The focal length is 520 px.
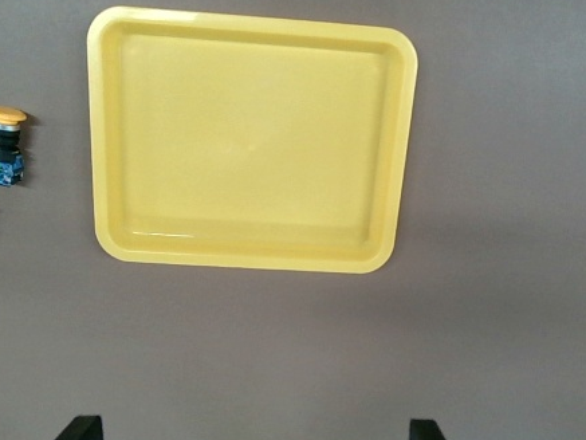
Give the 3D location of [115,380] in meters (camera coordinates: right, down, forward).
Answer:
(-0.224, 0.203, 0.649)

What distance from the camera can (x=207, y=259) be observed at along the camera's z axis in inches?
23.12

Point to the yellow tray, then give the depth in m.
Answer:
[254,140], 0.577 m

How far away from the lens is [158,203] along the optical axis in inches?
23.30

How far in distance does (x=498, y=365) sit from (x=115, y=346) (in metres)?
0.487

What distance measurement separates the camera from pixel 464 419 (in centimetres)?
68.2

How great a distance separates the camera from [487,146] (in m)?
0.586

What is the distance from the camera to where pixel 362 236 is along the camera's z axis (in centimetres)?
61.1

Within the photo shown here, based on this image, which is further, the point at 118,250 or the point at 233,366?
the point at 233,366

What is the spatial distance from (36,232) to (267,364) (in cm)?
31.6

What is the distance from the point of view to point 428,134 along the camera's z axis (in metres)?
0.580

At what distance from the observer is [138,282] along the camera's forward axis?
2.020 ft

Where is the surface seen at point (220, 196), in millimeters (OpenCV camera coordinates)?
(-82, -26, 592)

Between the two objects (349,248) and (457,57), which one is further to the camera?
(349,248)

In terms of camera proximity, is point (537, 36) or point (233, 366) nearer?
point (537, 36)

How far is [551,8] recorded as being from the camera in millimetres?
550

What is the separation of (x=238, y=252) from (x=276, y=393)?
20.4 centimetres

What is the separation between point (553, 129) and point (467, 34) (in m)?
0.147
